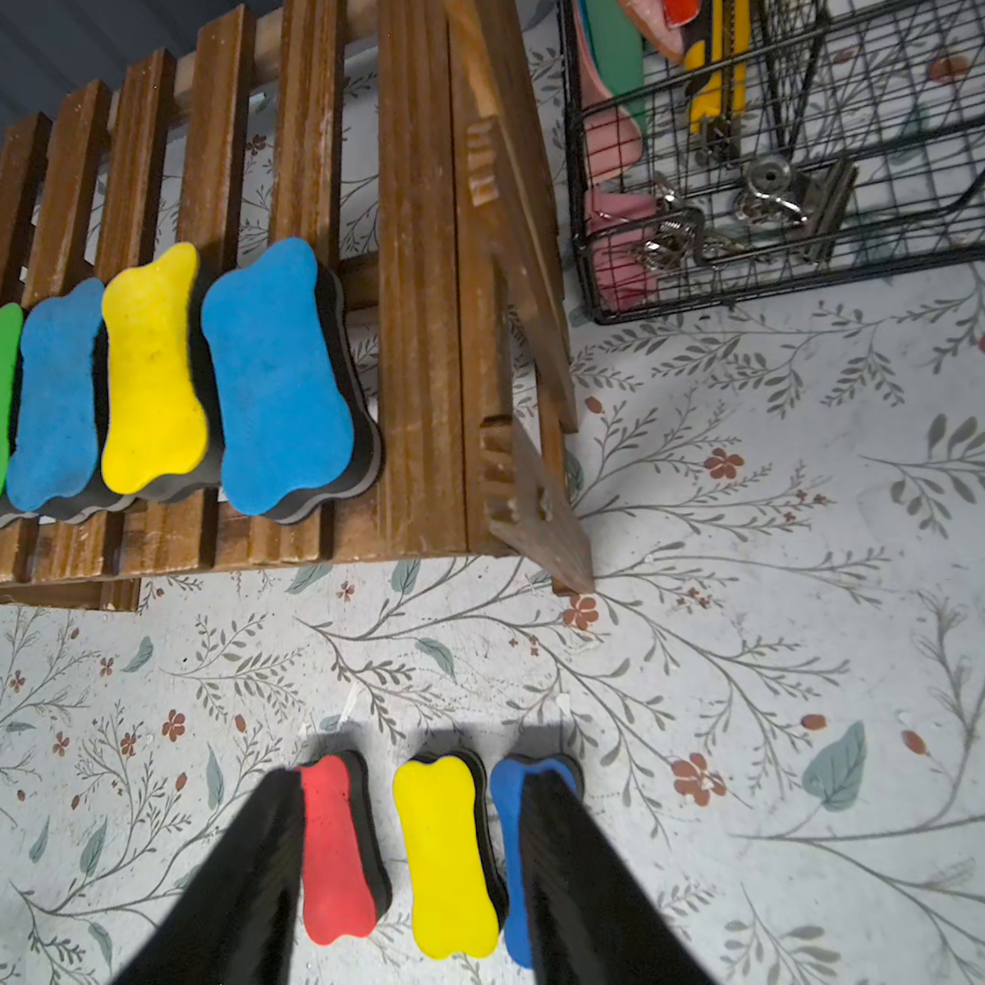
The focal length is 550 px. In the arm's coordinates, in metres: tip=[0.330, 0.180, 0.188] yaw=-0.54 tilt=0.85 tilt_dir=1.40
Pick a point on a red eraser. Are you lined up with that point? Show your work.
Red eraser: pixel (345, 877)
Spot straight below the gripper: (568, 724)
Gap right in the picture ≈ -0.102 m
Gap up in the picture ≈ -0.062 m
Picture right, in the arm's axes = (cos(yaw), sin(yaw)) = (cos(-0.54), sin(-0.54)) = (0.858, -0.514)
Picture up, in the arm's axes = (-sin(yaw), cos(yaw)) = (0.514, 0.858)
Move = gap right × picture right + gap up × picture up = -0.102 × (0.858, -0.514) + (-0.062) × (0.514, 0.858) = (-0.119, -0.001) m
Goal = tip + move = (0.330, 0.180) + (-0.119, -0.001) = (0.211, 0.179) m
Length of the move = √((-0.119)² + (-0.001)²) = 0.119 m
Lined up (within 0.02 m)? 0.119 ≥ 0.02, so no
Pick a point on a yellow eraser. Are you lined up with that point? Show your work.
Yellow eraser: pixel (437, 791)
Spot straight below the gripper: (568, 724)
Gap right in the picture ≈ -0.057 m
Gap up in the picture ≈ -0.026 m
Picture right, in the arm's axes = (cos(yaw), sin(yaw)) = (cos(-0.54), sin(-0.54)) = (0.858, -0.514)
Picture up, in the arm's axes = (-sin(yaw), cos(yaw)) = (0.514, 0.858)
Move = gap right × picture right + gap up × picture up = -0.057 × (0.858, -0.514) + (-0.026) × (0.514, 0.858) = (-0.062, 0.007) m
Goal = tip + move = (0.330, 0.180) + (-0.062, 0.007) = (0.268, 0.187) m
Length of the move = √((-0.062)² + 0.007²) = 0.062 m
Lined up (within 0.02 m)? 0.062 ≥ 0.02, so no
